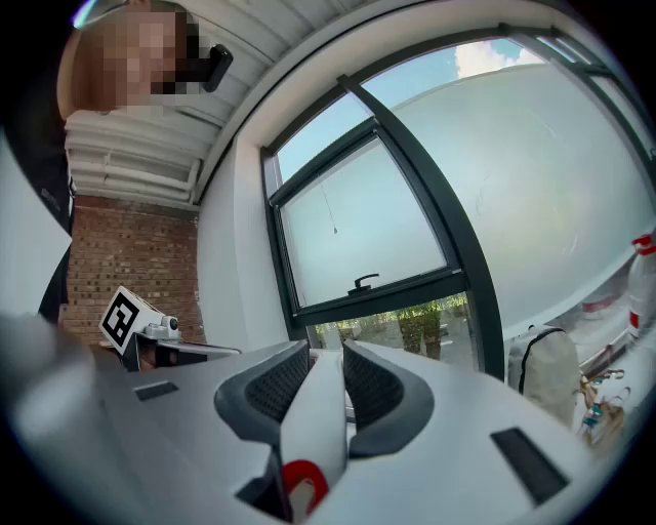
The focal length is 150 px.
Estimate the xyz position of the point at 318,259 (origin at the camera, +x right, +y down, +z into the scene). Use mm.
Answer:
(-48, -24, 872)

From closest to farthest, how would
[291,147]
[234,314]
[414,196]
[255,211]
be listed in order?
[414,196]
[234,314]
[255,211]
[291,147]

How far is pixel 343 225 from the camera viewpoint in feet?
2.601

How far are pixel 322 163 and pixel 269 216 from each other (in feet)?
1.661

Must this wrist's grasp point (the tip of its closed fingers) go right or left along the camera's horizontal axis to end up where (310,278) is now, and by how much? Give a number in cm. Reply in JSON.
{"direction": "left", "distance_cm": 9.1}

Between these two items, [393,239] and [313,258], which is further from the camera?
[313,258]

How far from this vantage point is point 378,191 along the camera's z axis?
694mm

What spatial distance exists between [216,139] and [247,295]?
1.553 metres

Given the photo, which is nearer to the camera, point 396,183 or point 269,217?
point 396,183

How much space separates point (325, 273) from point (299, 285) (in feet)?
0.649

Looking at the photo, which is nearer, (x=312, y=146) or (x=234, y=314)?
(x=234, y=314)

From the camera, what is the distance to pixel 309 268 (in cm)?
91.0

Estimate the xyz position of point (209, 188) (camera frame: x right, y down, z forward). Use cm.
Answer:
(-127.8, -83.1, 135.1)

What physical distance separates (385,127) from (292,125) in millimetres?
1027

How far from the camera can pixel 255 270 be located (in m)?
0.841

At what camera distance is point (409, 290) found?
55.8 cm

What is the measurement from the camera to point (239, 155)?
3.266 ft

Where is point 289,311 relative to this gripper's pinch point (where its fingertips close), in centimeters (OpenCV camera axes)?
(-21.4, 22.6, 77.8)

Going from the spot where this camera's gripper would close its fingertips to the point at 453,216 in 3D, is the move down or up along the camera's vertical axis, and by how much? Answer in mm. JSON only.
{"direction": "up", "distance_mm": 218}

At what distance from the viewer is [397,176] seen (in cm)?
64.3

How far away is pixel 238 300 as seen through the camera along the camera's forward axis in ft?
2.412

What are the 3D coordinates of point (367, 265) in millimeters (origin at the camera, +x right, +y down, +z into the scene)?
(190, 4, 709)

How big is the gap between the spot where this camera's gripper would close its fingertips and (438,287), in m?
0.577

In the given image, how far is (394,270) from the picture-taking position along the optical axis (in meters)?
0.639

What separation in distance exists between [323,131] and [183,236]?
70.03 inches

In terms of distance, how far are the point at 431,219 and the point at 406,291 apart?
294 mm

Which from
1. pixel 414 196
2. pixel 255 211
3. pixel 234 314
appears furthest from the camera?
pixel 255 211
